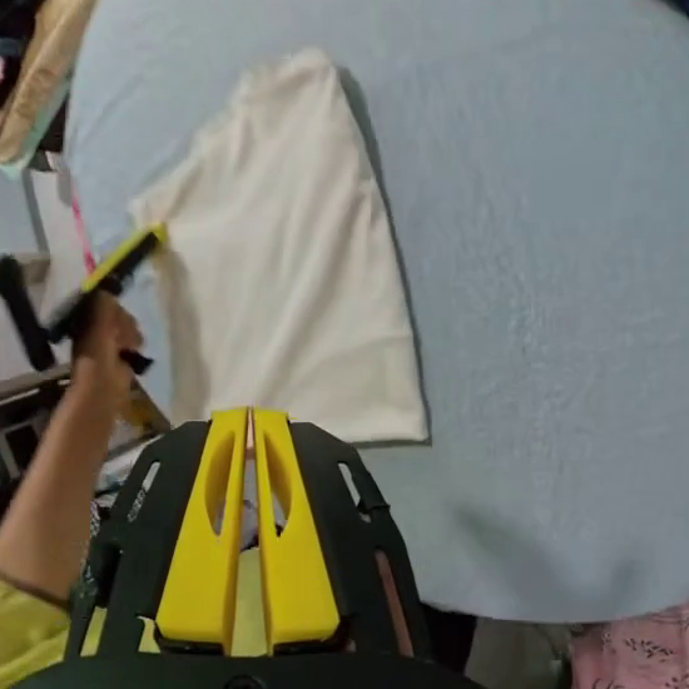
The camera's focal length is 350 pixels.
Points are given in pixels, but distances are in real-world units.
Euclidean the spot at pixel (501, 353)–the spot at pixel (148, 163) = 60.6cm.
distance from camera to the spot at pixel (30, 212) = 208.9cm.
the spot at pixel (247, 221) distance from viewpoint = 46.8cm.
